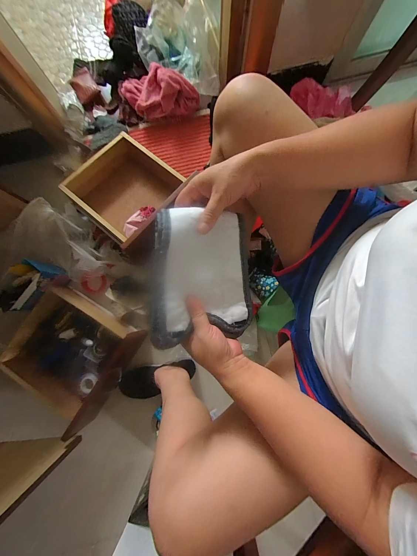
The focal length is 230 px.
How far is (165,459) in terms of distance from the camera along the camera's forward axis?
0.35m

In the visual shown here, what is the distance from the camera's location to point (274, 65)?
71.4cm

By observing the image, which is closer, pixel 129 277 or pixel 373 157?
pixel 373 157

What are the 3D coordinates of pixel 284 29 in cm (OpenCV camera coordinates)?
(20.9, -68.1, 62.5)

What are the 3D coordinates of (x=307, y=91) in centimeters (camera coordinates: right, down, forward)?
(29.8, -56.4, 69.0)

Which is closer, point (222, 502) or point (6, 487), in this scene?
point (222, 502)

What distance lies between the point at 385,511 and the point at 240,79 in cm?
55.1

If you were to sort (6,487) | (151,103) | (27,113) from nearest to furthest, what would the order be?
(6,487) < (27,113) < (151,103)

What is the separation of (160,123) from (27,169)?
500mm

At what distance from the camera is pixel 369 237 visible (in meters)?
0.28

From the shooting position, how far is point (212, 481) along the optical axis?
0.30m

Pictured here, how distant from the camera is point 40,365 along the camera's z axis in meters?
0.70

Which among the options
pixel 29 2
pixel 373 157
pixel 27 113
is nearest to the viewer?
pixel 373 157

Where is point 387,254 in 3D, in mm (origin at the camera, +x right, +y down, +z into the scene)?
(158, -21, 201)

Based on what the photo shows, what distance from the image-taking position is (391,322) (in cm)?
18.0

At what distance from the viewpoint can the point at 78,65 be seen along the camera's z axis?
0.86 m

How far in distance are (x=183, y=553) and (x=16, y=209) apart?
81.4 cm

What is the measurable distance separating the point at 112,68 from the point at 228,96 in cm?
79.0

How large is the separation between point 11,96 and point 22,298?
553 mm

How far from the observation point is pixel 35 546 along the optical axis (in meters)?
0.72

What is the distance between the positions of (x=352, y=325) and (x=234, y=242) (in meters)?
0.18

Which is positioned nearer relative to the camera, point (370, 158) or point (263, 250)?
point (370, 158)

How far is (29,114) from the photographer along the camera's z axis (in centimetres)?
67.3
